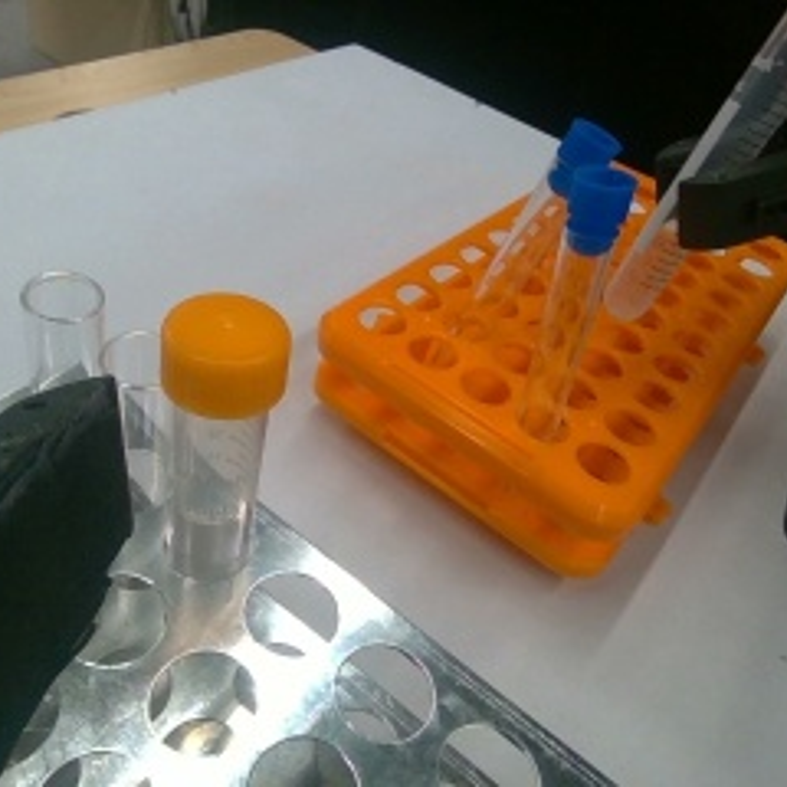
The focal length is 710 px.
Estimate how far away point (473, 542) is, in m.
0.25
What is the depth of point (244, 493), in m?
0.13
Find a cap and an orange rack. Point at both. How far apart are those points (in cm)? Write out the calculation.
Cap: at (227, 336), depth ~ 11.3 cm
Orange rack: at (421, 385), depth ~ 23.2 cm
Difference across the image ~ 3.8 cm
Depth difference = 23.2 - 11.3 = 11.9 cm
Distance = sqrt(difference across the image**2 + depth difference**2) = sqrt(3.8**2 + 11.9**2) = 12.5 cm
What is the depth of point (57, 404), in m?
0.08
